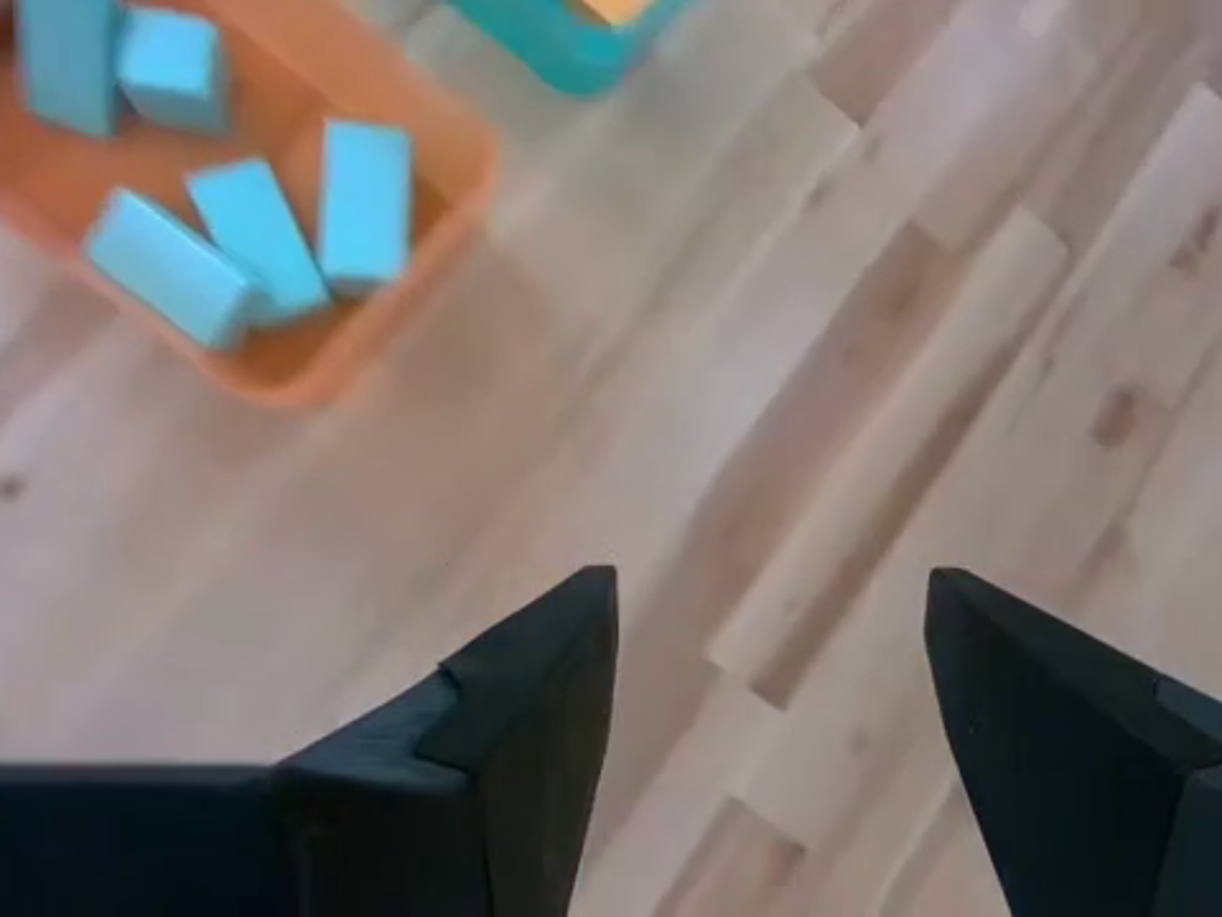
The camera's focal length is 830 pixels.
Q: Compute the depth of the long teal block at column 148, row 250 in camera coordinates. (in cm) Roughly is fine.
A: 29 cm
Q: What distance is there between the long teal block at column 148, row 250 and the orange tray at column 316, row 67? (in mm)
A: 102 mm
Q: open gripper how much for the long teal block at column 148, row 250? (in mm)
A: 30 mm
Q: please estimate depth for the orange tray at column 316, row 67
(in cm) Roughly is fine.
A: 33 cm
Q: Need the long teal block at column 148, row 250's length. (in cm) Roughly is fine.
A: 6 cm
